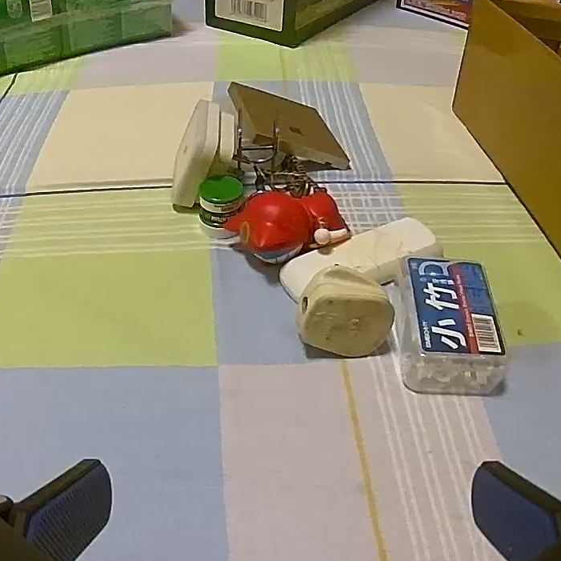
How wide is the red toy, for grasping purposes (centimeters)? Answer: around 4.4 centimetres
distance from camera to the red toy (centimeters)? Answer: around 36.2 centimetres
